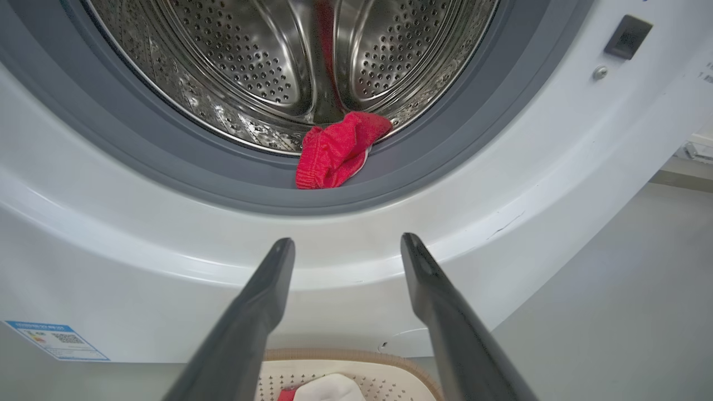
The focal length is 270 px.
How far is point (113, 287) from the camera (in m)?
0.216
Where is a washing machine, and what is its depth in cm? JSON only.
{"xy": [111, 251], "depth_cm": 19.5}
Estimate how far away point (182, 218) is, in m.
0.198
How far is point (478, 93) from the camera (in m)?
0.175
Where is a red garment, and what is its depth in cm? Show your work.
Location: (337, 149)
Endpoints: (304, 188), (363, 112)
Apparent span = sqrt((363 - 304)^2 + (188 - 112)^2) = 96 px
Real span ≈ 7.9 cm
Distance from the camera = focal length * real span / apparent span = 270 * 7.9 / 96 = 22.2 cm
